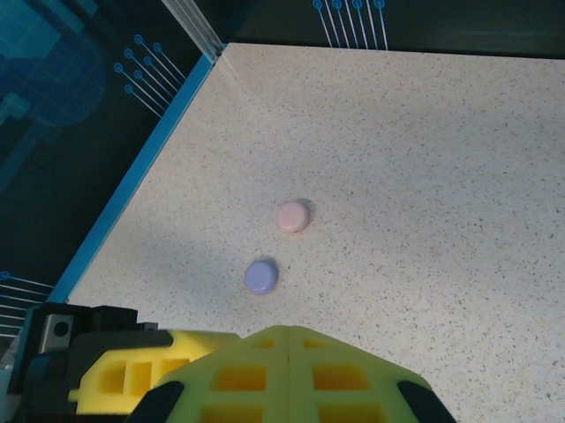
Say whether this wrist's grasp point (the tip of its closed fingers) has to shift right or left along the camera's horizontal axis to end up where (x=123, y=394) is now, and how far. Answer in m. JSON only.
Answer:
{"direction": "left", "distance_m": 0.053}

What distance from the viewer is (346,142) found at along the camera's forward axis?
0.546 meters

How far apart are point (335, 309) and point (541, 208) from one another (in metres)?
0.272

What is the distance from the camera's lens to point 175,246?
0.604 m

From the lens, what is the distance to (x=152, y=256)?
61.6 centimetres

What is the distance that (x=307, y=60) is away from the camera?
0.657m

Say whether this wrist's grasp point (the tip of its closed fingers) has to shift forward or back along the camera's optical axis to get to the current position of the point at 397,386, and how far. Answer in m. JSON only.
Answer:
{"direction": "back", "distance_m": 0.033}

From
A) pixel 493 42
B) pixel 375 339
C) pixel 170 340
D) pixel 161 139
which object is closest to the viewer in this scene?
pixel 170 340

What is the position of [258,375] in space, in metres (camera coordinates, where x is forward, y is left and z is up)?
(0.071, 0.005, -0.033)

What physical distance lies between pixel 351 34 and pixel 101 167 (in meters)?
0.555

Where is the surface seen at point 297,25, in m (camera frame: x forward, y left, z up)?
(0.643, -0.025, 0.356)

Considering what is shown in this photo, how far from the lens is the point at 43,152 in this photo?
2.040ft

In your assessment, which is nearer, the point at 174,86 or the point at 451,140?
the point at 451,140

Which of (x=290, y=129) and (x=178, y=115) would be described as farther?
(x=178, y=115)

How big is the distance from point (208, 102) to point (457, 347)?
626 millimetres

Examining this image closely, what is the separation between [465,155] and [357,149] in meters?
0.151

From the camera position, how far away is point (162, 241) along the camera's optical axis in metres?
0.620

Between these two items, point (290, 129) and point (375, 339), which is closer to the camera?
point (375, 339)

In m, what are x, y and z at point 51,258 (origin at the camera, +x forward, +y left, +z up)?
(0.688, 0.467, -0.088)

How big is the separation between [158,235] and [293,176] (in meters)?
0.273

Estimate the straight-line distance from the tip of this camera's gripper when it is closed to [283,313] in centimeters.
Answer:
39.5

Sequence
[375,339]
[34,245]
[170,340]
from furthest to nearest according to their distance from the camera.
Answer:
[34,245]
[375,339]
[170,340]

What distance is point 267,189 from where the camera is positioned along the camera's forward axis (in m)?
0.572

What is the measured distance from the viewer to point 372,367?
0.067 m

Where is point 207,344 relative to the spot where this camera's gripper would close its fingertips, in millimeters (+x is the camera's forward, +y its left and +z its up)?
(23, 27, -9)

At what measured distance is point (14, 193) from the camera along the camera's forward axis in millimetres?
605

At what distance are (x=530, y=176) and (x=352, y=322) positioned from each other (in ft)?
0.923
